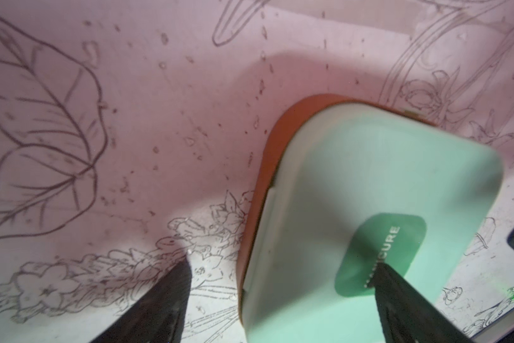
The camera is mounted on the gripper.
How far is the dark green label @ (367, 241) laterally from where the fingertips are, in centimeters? right: 3
